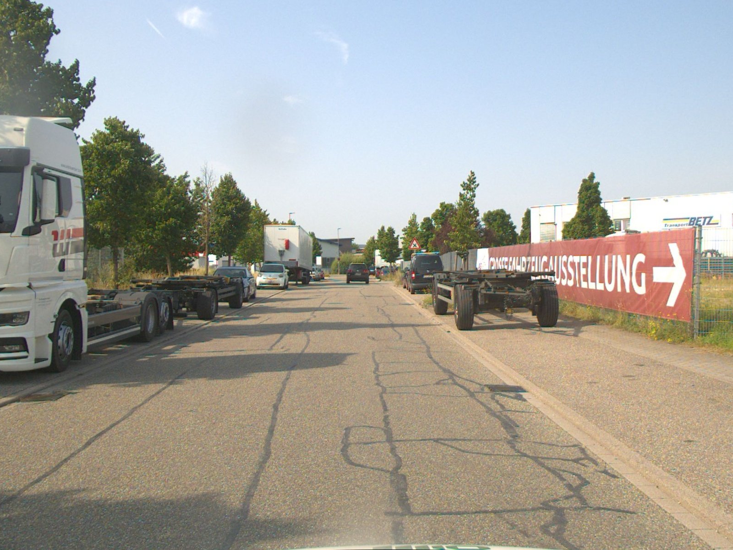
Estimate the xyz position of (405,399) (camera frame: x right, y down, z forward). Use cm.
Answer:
(46, 142, 881)

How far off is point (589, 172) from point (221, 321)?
54.4 m

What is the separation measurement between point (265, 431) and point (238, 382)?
3100 millimetres

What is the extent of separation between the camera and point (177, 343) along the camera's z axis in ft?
53.7

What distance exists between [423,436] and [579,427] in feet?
5.44

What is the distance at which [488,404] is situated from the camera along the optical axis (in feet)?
28.3

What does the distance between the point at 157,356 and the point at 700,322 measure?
398 inches

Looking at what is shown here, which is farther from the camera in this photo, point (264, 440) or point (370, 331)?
point (370, 331)

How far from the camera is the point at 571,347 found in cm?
1323

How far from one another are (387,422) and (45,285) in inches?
230

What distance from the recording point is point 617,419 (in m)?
7.42

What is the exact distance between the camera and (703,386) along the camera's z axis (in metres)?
8.79

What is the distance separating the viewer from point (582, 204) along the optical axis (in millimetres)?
67934

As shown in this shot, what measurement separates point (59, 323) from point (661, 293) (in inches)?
449

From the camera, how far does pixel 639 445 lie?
6.30m

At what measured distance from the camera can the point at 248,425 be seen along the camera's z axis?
7.39 meters

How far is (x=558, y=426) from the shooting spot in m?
7.40

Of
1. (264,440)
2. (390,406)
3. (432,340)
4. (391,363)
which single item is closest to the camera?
(264,440)

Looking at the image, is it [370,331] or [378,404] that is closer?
[378,404]

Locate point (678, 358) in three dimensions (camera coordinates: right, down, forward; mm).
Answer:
(4803, 1229, 11240)

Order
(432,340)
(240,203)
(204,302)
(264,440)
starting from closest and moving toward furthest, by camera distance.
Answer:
(264,440)
(432,340)
(204,302)
(240,203)

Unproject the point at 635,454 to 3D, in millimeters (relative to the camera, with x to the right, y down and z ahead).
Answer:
(2248, 1433, 6117)
